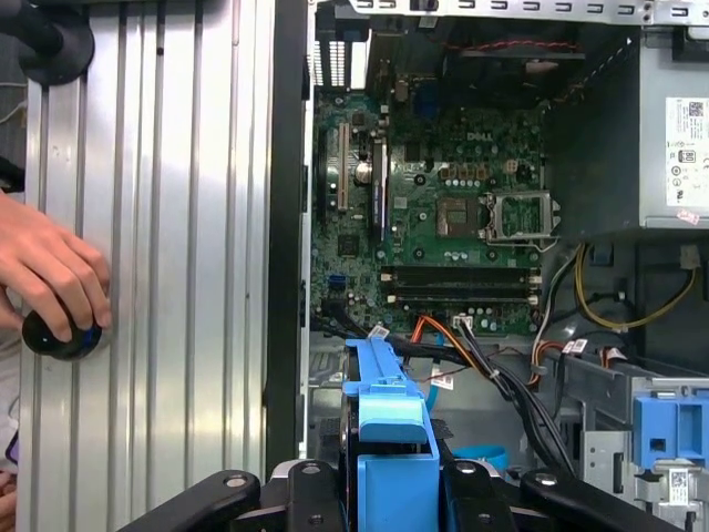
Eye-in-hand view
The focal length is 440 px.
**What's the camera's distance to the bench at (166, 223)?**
Depth: 46.1 centimeters.

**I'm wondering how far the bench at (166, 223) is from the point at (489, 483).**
Straight line: 43.5 centimeters.

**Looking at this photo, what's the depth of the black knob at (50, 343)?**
Depth: 40.2 centimeters.

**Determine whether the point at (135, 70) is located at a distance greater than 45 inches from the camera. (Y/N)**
N

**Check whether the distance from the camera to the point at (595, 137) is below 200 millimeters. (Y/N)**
N

